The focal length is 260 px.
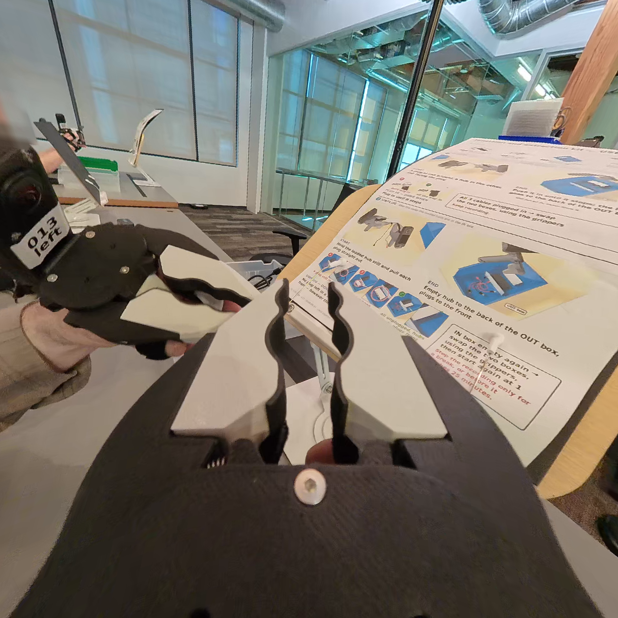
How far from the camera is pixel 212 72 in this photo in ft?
13.61

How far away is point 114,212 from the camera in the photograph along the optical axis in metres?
1.36

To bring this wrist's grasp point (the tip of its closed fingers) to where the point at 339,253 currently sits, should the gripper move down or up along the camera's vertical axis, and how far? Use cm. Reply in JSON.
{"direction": "up", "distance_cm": 5.8}

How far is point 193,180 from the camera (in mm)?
4646

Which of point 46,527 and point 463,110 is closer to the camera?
point 46,527

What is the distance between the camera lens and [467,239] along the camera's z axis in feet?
0.89

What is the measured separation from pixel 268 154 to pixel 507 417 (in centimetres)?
566.5

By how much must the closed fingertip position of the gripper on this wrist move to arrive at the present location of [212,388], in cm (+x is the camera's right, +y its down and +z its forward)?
(-2.8, 3.7, -7.9)

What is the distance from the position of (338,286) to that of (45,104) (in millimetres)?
5369

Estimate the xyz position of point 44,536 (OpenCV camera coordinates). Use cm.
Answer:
(-24.1, 20.7, 23.6)

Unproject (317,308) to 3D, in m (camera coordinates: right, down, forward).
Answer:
(0.010, -0.001, 0.304)

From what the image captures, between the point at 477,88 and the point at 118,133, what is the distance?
5.53 m

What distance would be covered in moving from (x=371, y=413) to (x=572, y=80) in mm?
2749

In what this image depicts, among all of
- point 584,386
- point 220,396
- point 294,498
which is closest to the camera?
point 294,498

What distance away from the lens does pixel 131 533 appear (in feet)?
0.14

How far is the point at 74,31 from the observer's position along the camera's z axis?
3.21 meters

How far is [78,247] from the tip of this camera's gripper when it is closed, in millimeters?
169

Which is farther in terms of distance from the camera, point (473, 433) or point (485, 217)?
point (485, 217)

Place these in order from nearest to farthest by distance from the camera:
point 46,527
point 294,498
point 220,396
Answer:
point 294,498 → point 220,396 → point 46,527

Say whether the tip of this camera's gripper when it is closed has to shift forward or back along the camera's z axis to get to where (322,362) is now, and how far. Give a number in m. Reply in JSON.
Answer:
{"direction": "forward", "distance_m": 0.221}

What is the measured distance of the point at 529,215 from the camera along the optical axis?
258 millimetres

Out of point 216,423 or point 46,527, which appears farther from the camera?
point 46,527

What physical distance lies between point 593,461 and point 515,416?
0.05m

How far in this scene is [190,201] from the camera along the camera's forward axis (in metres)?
4.75

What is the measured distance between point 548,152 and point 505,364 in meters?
0.33

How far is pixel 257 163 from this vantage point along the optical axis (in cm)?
480.5

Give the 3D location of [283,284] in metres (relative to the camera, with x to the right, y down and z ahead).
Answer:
(-0.012, -0.012, 0.127)
